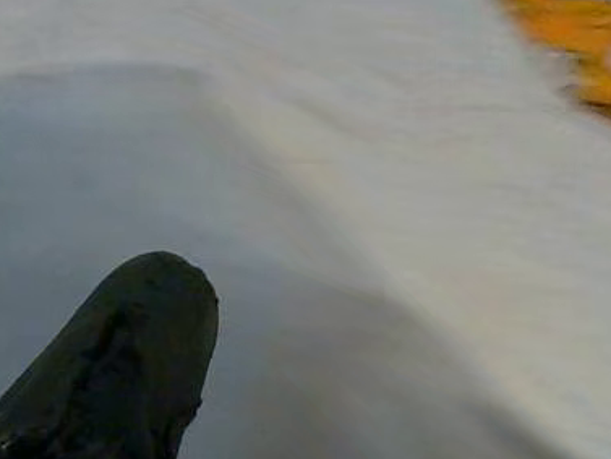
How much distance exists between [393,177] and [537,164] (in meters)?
0.137

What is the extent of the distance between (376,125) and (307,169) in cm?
10.3

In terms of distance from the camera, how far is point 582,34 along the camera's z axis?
81.0cm

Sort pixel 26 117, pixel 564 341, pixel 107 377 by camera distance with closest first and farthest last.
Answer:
pixel 107 377 → pixel 26 117 → pixel 564 341

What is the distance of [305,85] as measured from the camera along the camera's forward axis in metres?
0.681

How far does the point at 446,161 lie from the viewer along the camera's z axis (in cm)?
56.7

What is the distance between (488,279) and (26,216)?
0.298m

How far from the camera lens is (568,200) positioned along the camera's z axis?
521 mm

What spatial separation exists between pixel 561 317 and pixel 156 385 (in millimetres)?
383

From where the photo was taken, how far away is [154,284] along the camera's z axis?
91mm

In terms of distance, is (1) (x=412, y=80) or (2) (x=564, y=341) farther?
(1) (x=412, y=80)

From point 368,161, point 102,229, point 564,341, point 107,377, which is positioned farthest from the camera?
point 368,161

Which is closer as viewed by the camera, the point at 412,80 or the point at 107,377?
the point at 107,377

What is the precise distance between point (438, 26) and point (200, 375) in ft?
2.670

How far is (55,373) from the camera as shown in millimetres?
71

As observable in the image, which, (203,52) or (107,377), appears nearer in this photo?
(107,377)

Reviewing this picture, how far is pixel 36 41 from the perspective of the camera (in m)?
0.751

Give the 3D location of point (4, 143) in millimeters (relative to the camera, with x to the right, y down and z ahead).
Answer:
(-126, -36, 294)

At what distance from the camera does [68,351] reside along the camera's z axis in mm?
74

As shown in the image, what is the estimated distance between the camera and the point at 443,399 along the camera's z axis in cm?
19.7

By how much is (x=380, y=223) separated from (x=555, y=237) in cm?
13.4

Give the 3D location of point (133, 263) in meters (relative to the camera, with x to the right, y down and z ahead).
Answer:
(-0.024, 0.005, 0.098)

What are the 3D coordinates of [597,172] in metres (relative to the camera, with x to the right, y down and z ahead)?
(0.258, -0.050, 0.557)
